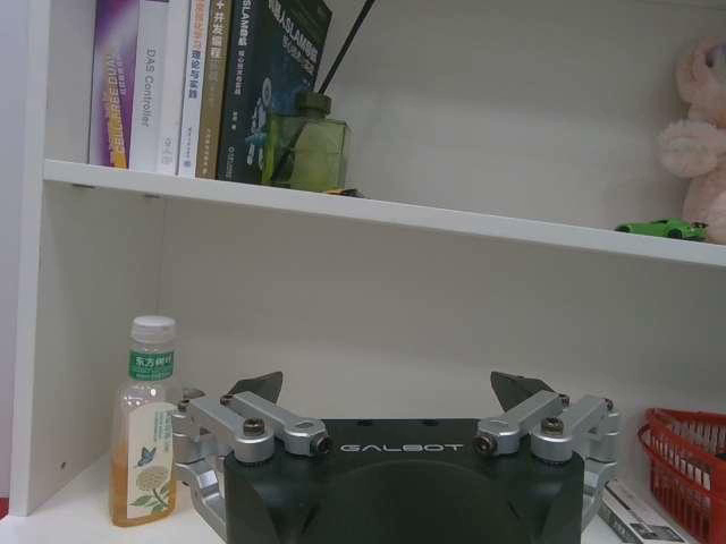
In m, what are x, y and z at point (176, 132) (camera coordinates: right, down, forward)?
(-0.189, -0.147, 0.444)

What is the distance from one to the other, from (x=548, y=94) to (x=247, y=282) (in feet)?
1.634

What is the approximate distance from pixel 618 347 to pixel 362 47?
1.849ft

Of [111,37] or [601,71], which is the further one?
[601,71]

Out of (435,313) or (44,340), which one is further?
(435,313)

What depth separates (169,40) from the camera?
1.429 ft

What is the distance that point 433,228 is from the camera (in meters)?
0.400

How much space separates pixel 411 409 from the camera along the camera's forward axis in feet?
2.179

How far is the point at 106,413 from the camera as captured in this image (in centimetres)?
55.3

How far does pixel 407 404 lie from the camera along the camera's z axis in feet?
2.178

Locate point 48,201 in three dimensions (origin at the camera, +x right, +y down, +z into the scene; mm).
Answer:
(-293, -72, 409)

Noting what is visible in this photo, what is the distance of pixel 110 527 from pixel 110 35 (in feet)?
1.605

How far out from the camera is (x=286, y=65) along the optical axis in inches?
20.63

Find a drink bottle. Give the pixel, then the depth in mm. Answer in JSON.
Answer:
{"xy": [141, 431], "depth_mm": 429}

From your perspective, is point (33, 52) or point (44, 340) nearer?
point (33, 52)

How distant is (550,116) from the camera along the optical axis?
614mm

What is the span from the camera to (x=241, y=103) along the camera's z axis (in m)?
0.440

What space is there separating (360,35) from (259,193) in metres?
0.338
